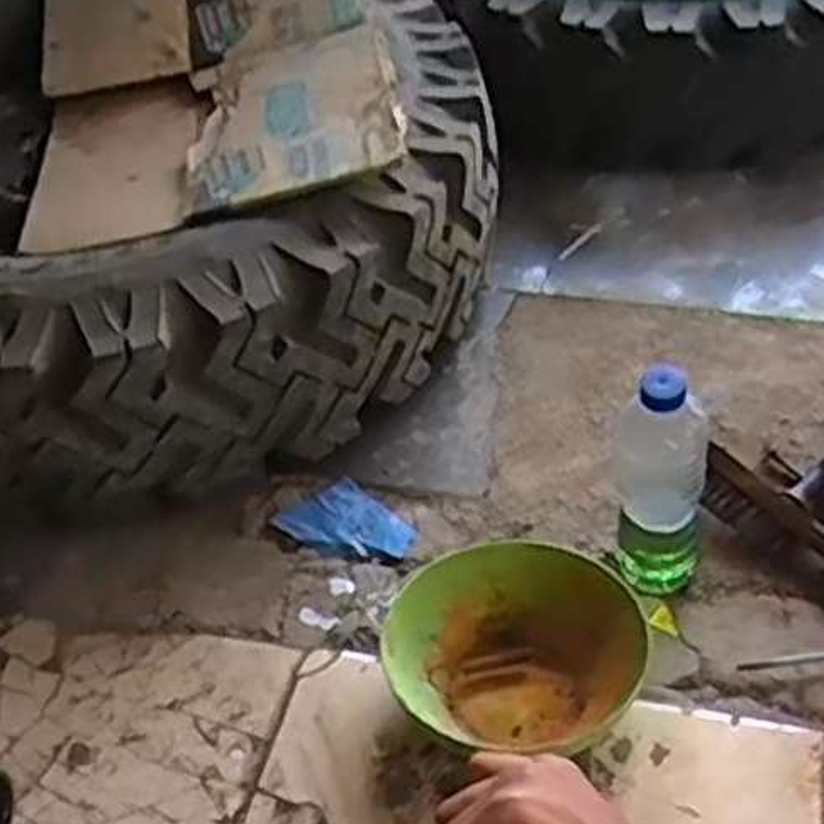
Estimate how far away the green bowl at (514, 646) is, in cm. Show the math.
Endpoints: (379, 646), (650, 646)
True span ≈ 21.2 cm
Apparent span = 650 − 379 = 271 px
Focal length ≈ 1170 px
Distance = focal length × true span ÷ apparent span = 1170 × 21.2 ÷ 271 = 91.5 cm
